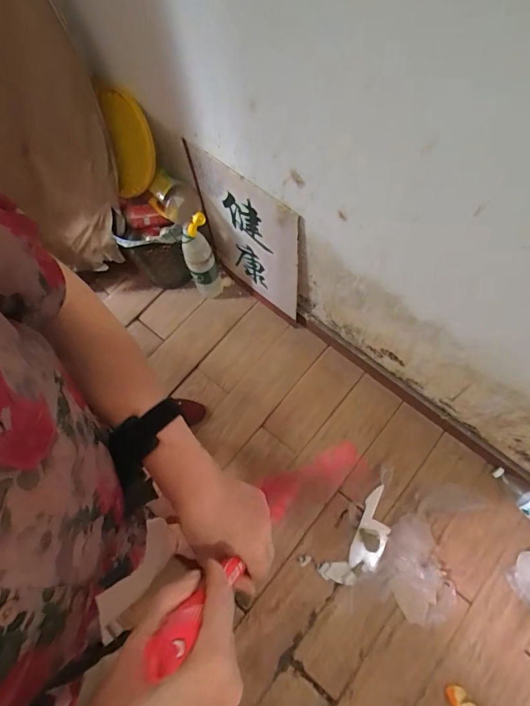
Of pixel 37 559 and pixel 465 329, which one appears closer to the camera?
pixel 37 559

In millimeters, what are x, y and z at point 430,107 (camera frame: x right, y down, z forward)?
(192, -282, 457)

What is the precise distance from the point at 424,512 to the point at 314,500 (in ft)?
1.01

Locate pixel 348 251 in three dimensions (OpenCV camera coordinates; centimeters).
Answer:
(18.3, -21.7, 85.6)

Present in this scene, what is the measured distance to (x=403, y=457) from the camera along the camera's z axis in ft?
3.76

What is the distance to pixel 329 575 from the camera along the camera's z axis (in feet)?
3.44

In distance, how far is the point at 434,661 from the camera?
94.5 centimetres

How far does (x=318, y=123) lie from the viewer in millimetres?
652

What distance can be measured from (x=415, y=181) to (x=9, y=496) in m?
0.62

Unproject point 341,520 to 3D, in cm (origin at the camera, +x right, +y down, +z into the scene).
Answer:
(21.9, 47.5, 110.7)

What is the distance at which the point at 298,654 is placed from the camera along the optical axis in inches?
39.00

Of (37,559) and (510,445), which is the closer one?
(37,559)

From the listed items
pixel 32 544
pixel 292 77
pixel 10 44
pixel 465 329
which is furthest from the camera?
pixel 10 44

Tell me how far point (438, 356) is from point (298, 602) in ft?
2.39

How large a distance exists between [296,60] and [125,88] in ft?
1.99

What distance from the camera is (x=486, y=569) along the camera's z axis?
101.2cm

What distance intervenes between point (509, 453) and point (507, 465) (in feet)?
0.19

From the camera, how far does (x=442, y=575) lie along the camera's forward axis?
3.342 ft

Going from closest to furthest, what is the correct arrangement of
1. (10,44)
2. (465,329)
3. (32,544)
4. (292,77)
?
1. (32,544)
2. (292,77)
3. (465,329)
4. (10,44)

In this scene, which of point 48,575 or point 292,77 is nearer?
point 48,575

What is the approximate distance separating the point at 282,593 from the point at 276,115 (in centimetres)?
110.8

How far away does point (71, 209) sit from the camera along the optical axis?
1.21 metres

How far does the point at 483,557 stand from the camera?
3.370 ft
